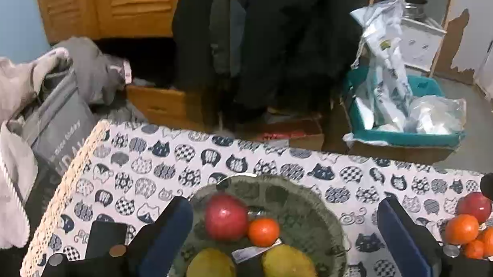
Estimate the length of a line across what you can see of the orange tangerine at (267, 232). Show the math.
Real size ~ 4.5 cm
Endpoints: (247, 232), (280, 232)
Apparent size = 280 - 247 = 33 px
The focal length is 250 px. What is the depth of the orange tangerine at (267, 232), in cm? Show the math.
Depth = focal length * real size / apparent size = 250 * 4.5 / 33 = 34.1 cm
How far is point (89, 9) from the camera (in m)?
0.57
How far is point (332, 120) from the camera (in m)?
0.76
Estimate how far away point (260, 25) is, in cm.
49.0
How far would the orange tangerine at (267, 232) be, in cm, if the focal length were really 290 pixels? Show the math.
Depth = focal length * real size / apparent size = 290 * 4.5 / 33 = 39.5 cm
